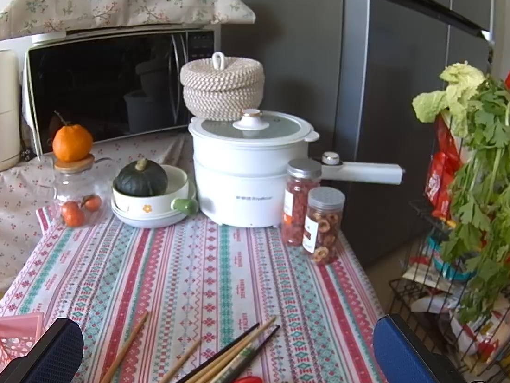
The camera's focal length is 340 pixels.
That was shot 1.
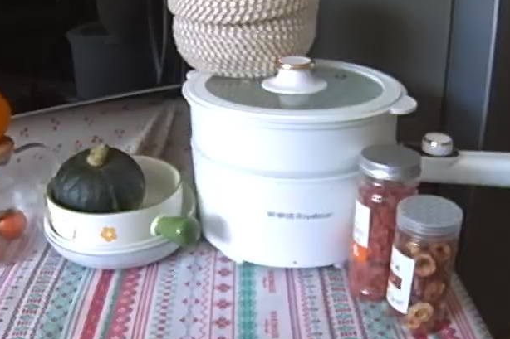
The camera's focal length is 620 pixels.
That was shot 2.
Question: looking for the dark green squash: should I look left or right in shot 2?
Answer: left

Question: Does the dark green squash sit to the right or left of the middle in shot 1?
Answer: left

